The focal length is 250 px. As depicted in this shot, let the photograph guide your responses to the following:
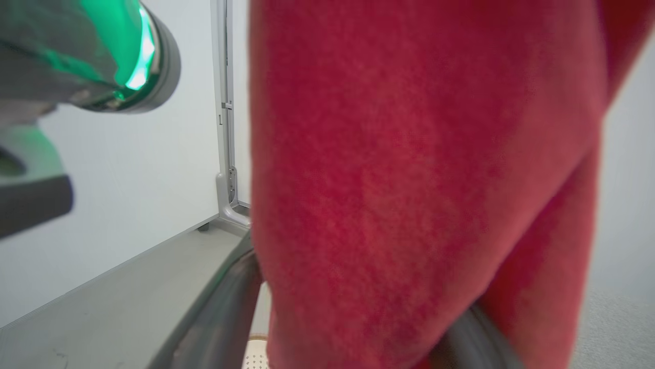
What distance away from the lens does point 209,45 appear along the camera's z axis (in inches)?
30.46

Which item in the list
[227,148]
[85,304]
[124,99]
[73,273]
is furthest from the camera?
[227,148]

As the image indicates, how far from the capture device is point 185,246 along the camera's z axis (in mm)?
932

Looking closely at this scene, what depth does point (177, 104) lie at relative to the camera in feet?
2.38

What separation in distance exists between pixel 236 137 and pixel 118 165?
1.455ft

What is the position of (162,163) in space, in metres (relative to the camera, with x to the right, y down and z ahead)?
(-0.483, -0.062, 0.731)

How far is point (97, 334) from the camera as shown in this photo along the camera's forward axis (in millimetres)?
598

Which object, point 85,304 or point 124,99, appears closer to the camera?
point 124,99

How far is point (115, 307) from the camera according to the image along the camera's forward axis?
0.67 m

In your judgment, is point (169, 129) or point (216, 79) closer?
point (169, 129)

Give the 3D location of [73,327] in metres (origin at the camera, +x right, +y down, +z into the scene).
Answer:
(-0.646, 0.364, 0.601)

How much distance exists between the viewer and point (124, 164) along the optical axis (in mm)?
634

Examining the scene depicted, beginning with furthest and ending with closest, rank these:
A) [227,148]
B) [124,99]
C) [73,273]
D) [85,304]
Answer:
[227,148] → [85,304] → [73,273] → [124,99]

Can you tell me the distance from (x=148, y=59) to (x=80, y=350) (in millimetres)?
835

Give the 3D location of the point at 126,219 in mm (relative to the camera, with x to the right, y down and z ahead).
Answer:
(-549, 96, 673)

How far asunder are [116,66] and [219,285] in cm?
6.6

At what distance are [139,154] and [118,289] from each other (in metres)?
0.42

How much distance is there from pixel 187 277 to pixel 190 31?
749mm

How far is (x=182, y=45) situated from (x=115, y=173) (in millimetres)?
396

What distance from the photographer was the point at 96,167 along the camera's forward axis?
22.74 inches

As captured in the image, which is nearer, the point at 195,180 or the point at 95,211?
the point at 95,211

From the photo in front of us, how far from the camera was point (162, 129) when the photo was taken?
2.316 feet

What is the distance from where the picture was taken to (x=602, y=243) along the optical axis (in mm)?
630
